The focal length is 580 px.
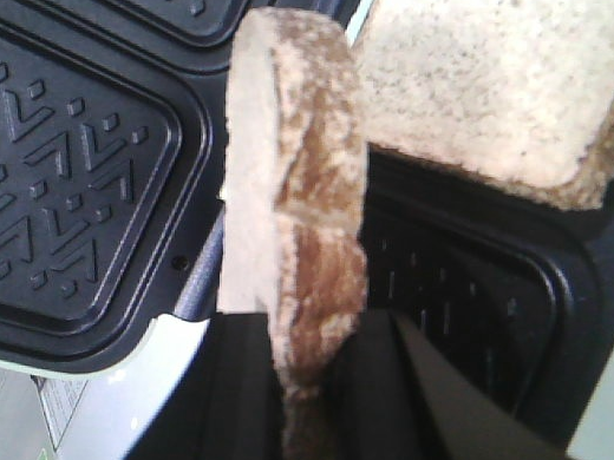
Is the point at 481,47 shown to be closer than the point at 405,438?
No

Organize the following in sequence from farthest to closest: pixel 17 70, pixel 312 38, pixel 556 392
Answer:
pixel 17 70
pixel 556 392
pixel 312 38

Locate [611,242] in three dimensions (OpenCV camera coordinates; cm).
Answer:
(6.7, 0.3, 13.1)

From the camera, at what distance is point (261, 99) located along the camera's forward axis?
0.110 metres

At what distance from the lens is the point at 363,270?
105 millimetres

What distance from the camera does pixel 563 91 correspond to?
13.6cm

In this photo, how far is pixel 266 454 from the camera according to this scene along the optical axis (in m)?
0.081

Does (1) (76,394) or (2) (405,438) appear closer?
(2) (405,438)

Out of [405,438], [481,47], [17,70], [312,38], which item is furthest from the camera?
[17,70]

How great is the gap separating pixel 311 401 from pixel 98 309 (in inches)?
5.94

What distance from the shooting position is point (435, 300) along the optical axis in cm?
16.9

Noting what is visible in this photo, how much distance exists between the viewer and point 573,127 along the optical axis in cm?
13.1

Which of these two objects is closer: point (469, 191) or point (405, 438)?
point (405, 438)

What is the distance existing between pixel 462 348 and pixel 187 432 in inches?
3.75

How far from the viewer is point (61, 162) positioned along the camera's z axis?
0.215m

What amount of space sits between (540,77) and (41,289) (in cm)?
18.6

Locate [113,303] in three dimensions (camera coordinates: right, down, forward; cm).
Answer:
(-7.7, 2.9, 23.3)

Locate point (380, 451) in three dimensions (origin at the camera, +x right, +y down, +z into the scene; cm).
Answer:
(1.0, 3.0, 8.2)

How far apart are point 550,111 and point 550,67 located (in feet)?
0.041

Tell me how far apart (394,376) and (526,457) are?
0.081 ft

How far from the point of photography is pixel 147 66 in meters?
0.216

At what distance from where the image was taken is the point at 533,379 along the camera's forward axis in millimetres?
139

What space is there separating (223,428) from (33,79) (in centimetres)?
17.1
